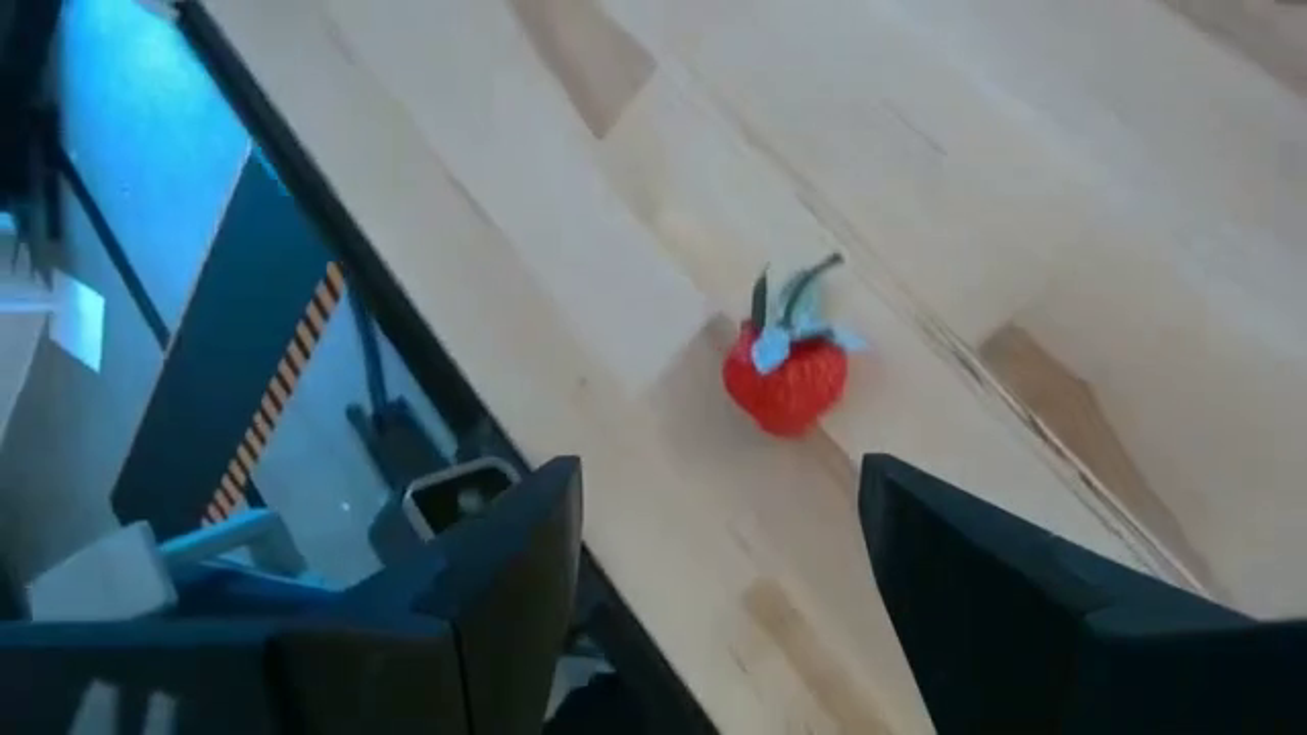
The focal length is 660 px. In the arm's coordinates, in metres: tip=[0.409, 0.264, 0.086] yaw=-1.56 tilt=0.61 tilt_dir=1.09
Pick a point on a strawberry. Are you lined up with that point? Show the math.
Strawberry: at (787, 376)
Where the gripper would land if lowered vertically: (876, 408)
Error right in the image ≈ -0.016 m
Error up in the image ≈ 0.011 m
Image right, in the arm's axes = (cos(yaw), sin(yaw)) = (cos(-1.56), sin(-1.56)) = (0.011, -1.000)
Image up, in the arm's axes = (-sin(yaw), cos(yaw)) = (1.000, 0.011)
Move = error right × image right + error up × image up = -0.016 × (0.011, -1.000) + 0.011 × (1.000, 0.011) = (0.011, 0.016) m
Target = tip + move = (0.409, 0.264) + (0.011, 0.016) = (0.420, 0.280) m
Distance to move = √(0.011² + 0.016²) = 0.019 m
Lined up (within 0.02 m)? 0.019 < 0.02, so yes
